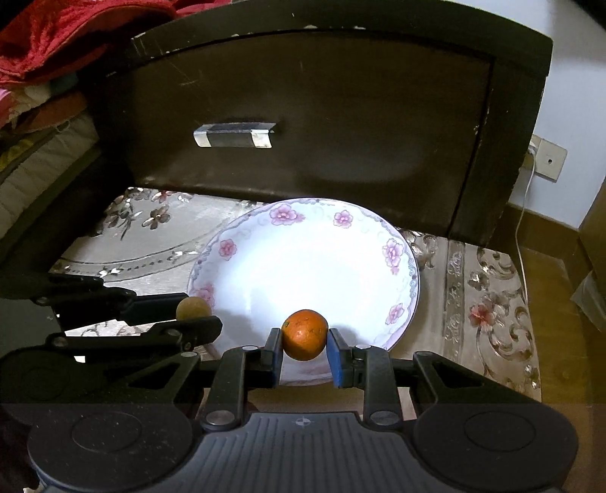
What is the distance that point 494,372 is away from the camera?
169mm

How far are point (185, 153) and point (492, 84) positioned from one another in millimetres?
324

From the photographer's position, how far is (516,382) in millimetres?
159

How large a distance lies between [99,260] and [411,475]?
0.374 meters

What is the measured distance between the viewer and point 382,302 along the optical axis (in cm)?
20.8

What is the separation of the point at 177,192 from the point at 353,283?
0.265 metres

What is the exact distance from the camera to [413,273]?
0.196 m

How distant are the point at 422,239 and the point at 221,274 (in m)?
0.190

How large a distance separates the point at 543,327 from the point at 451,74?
598 millimetres

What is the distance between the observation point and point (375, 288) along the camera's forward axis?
0.724 feet

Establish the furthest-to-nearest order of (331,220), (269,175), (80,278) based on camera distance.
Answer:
(269,175) → (331,220) → (80,278)

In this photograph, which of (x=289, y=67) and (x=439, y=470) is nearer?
(x=439, y=470)

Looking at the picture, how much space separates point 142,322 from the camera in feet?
0.517

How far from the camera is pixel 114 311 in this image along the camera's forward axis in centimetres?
13.9

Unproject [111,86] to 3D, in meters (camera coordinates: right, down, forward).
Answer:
(-0.249, -0.233, 0.239)

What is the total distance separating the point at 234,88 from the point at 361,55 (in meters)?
0.121

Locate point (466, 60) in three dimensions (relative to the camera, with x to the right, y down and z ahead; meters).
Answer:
(0.117, -0.150, 0.136)

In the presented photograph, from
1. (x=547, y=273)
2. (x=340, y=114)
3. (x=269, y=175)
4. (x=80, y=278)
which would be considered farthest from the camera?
(x=547, y=273)

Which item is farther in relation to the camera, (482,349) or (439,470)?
(482,349)

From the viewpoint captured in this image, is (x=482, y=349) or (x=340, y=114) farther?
(x=340, y=114)

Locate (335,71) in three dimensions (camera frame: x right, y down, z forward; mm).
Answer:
(24, -155, 183)

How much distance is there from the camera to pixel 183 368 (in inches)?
3.01

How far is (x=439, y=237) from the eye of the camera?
0.254 m
